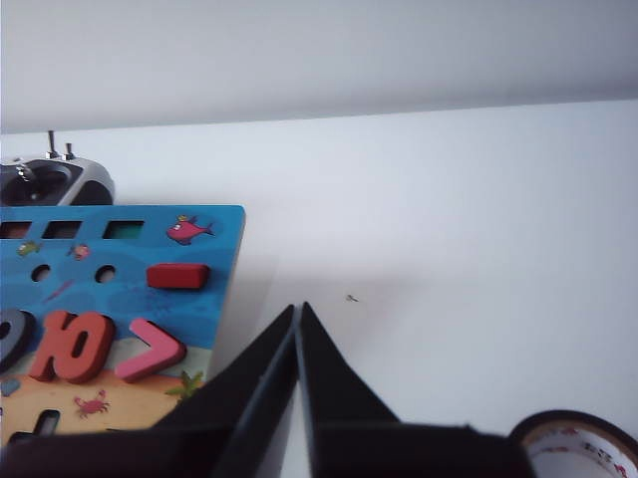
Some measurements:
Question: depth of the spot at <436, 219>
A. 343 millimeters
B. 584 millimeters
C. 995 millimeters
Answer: A

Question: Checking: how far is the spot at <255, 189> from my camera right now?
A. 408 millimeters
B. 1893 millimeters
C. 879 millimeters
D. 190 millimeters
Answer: A

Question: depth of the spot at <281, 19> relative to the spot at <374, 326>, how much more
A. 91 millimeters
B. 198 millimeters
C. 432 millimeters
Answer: B

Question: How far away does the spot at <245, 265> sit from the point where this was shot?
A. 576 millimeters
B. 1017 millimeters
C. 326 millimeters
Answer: C

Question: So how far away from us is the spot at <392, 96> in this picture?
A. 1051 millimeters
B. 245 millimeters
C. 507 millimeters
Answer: C

